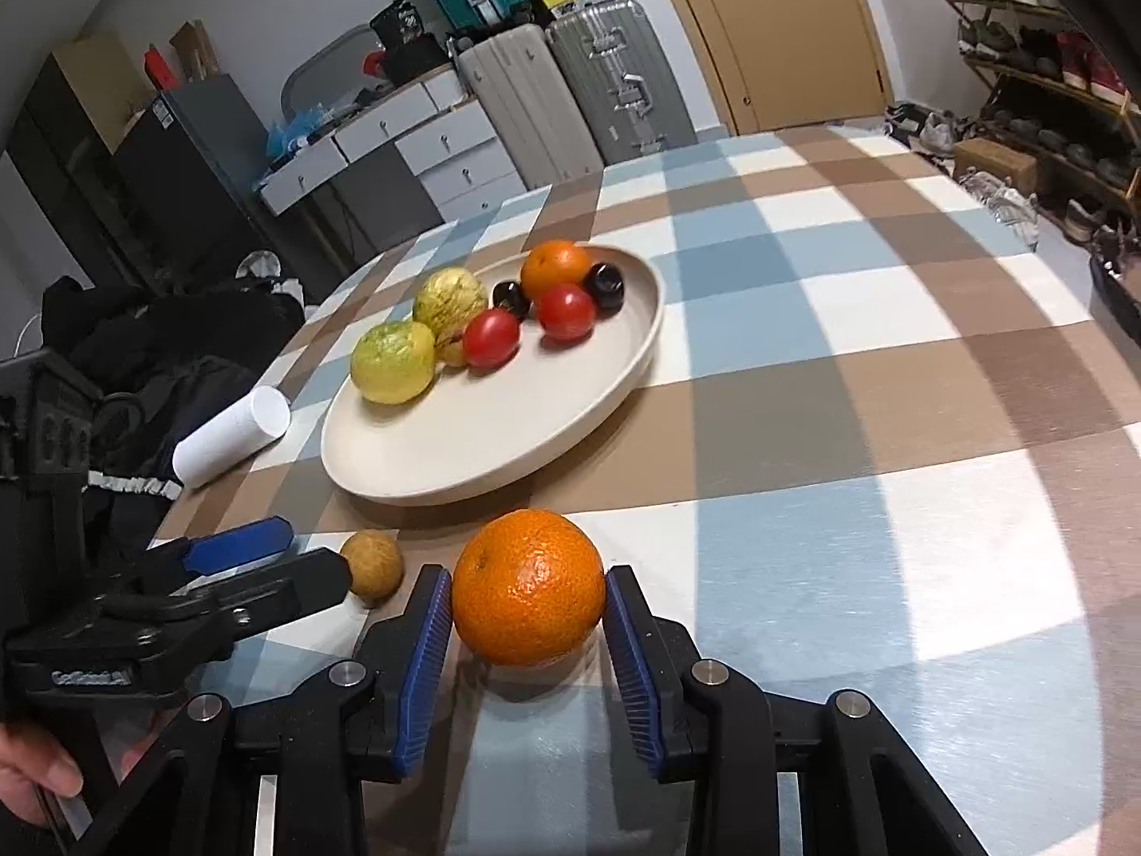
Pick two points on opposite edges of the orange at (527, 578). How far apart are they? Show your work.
True span ≈ 4.0 cm
Edge pixels: (523, 509), (533, 666)
Apparent span = √((533 − 523)² + (666 − 509)²) = 157 px
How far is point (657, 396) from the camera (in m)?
0.212
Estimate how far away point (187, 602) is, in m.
0.089
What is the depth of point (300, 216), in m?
1.950
